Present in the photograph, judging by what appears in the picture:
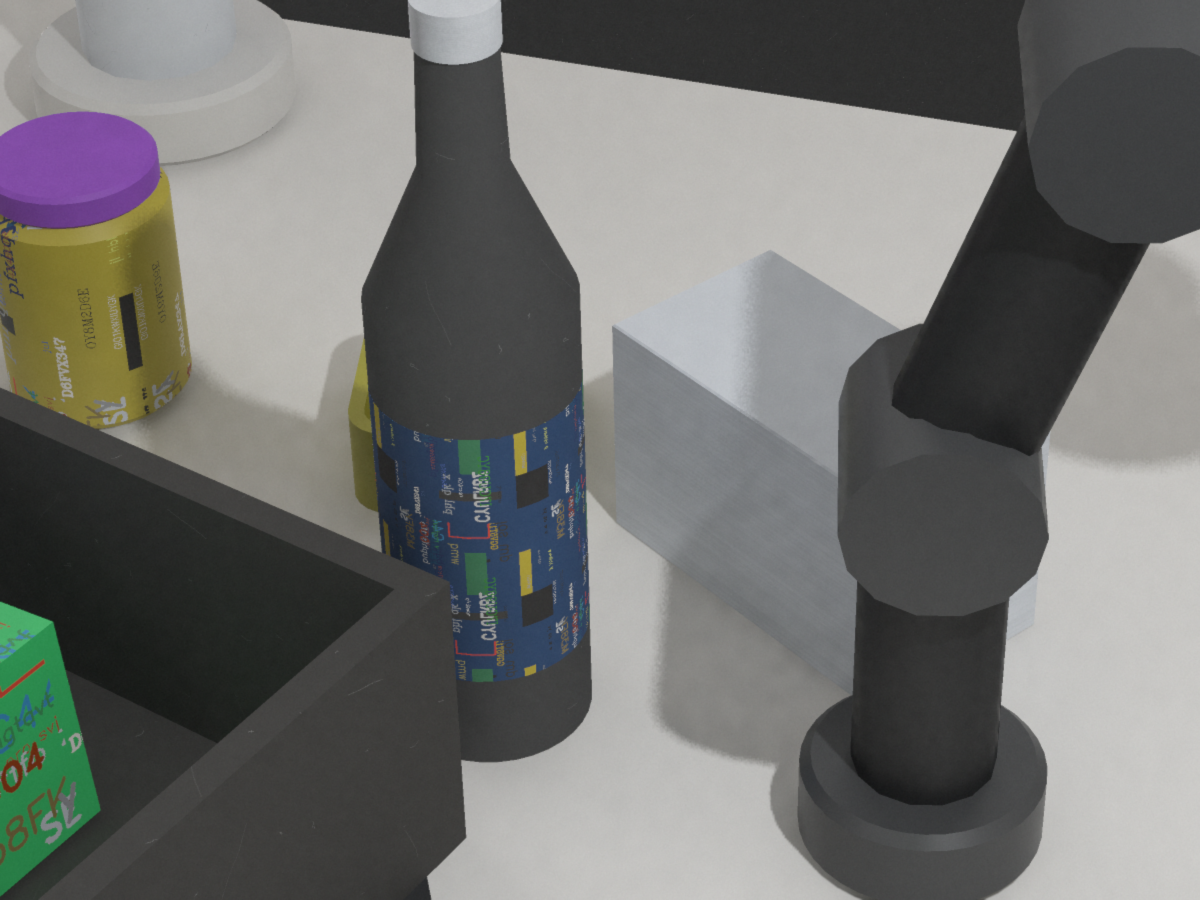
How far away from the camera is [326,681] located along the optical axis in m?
0.974

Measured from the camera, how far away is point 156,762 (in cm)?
111.7

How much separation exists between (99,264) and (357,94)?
0.311 m

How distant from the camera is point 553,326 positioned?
1017 millimetres

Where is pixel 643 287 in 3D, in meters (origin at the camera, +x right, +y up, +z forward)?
(0.020, 0.074, 1.371)

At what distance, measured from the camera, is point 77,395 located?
127.4 cm

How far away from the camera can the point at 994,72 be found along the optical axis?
306.9 cm

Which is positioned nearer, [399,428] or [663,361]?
[399,428]

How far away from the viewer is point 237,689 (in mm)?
1098

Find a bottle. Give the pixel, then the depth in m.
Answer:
[483,399], 1.018 m

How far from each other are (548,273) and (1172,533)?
1.103 feet

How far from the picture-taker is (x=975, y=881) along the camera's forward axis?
3.426 ft

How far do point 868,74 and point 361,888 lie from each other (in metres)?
2.137

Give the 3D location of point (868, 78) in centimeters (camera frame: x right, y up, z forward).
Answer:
(27.5, 38.0, 306.4)

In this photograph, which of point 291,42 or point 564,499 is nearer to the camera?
point 564,499

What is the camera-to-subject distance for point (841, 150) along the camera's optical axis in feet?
4.804

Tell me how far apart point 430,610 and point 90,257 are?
303 mm

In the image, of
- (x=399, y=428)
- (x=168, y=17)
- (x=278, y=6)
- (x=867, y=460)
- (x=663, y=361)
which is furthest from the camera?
(x=278, y=6)
